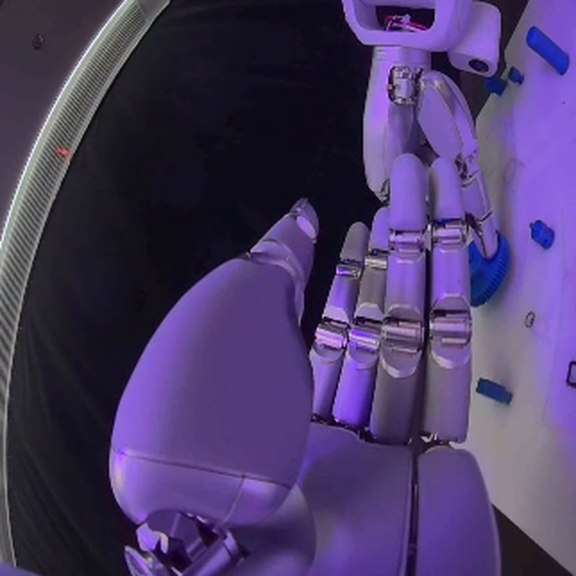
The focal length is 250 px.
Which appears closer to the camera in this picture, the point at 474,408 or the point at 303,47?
the point at 474,408

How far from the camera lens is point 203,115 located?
777 mm

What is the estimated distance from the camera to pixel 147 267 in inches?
29.35

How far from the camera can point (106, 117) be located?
92.5 cm

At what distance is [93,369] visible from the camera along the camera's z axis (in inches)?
29.11

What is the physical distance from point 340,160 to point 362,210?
0.138 meters

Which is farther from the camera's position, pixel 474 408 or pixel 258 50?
pixel 258 50

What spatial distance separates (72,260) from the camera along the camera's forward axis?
835 millimetres

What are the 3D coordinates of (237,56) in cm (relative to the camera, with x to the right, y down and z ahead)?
(-20.2, -74.1, 78.6)

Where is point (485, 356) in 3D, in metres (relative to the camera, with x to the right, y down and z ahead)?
(0.181, 0.052, 0.176)

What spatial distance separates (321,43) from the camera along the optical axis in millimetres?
717

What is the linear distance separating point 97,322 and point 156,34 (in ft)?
4.170

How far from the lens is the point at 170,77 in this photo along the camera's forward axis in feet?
2.803

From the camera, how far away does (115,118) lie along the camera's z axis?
2.963 feet

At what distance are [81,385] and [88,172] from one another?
0.798 m

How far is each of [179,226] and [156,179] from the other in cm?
21.2

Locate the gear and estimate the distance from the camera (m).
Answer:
[489, 267], 0.179 m
